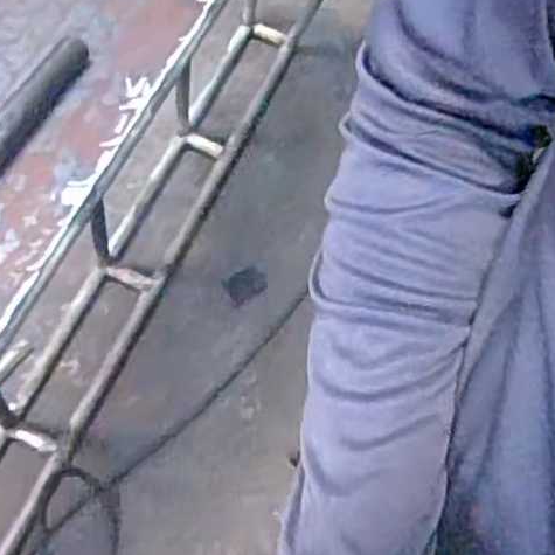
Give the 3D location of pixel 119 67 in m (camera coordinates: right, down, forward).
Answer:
(-0.138, -0.184, 0.692)

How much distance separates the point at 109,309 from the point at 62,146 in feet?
2.639

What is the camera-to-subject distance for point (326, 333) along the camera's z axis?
345mm

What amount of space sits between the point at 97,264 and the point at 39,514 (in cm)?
42.7

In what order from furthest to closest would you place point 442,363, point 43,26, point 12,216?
point 43,26 > point 12,216 > point 442,363

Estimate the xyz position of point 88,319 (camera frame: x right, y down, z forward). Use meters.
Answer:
(-0.331, 0.073, 1.418)

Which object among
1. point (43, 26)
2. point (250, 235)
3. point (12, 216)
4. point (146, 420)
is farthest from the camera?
point (250, 235)

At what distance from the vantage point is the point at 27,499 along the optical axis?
1281mm

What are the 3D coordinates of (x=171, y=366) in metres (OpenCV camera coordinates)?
(-0.185, 0.152, 1.423)

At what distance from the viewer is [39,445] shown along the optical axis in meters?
1.315

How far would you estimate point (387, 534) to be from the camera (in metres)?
0.300

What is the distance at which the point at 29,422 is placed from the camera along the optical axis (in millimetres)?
1316

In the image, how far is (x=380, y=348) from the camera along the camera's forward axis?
12.78 inches

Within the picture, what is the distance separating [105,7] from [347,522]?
568 mm

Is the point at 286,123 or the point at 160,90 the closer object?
the point at 160,90

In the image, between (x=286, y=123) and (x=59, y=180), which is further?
(x=286, y=123)

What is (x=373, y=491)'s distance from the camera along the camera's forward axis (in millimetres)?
304

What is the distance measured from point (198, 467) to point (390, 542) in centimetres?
109.7

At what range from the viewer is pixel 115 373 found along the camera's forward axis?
139.8cm

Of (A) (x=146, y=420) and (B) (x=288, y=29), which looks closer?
(A) (x=146, y=420)

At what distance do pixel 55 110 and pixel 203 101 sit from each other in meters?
0.989

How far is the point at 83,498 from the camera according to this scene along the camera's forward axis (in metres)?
1.288

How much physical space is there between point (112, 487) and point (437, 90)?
1110mm
